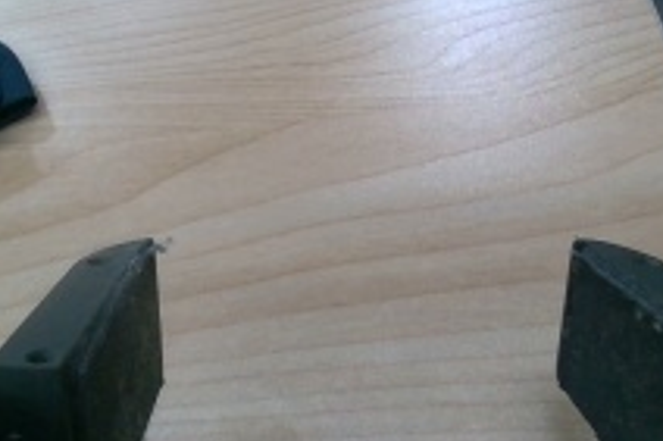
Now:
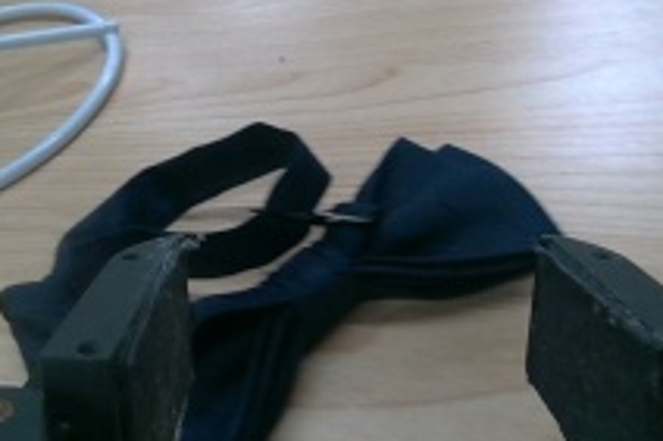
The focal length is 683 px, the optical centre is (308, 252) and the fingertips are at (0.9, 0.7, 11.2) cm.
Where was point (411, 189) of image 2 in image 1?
out of view
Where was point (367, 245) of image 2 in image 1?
out of view
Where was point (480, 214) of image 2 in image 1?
out of view
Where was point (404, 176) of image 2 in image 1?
out of view
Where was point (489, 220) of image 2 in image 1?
out of view
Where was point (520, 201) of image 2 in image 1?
[6, 67]
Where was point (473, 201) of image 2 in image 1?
out of view
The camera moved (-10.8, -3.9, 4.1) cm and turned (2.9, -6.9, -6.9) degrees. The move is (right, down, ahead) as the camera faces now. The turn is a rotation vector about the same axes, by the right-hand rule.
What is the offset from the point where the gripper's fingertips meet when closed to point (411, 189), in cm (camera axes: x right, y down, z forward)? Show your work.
Same point in image 1: out of view, so can't triangulate
Depth ≈ 16.7 cm
Right of the camera = (x - centre x) · depth / focal length = (411 - 308) · 16.7 / 683 = 2.5 cm
Down from the camera = (y - centre y) · depth / focal length = (189 - 252) · 16.7 / 683 = -1.5 cm
From the fingertips = (right, down, depth) - fingertips = (2.5, -1.5, 16.7) - (0.9, 0.7, 11.2) = (1.6, -2.2, 5.5) cm
Between the fingers? no
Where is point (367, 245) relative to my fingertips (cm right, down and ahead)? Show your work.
Same point in image 1: out of view, so can't triangulate
Depth ≈ 15.6 cm
Right of the camera = (x - centre x) · depth / focal length = (367 - 308) · 15.6 / 683 = 1.3 cm
Down from the camera = (y - centre y) · depth / focal length = (245 - 252) · 15.6 / 683 = -0.2 cm
From the fingertips = (right, down, depth) - fingertips = (1.3, -0.2, 15.6) - (0.9, 0.7, 11.2) = (0.4, -0.9, 4.4) cm
Between the fingers? no
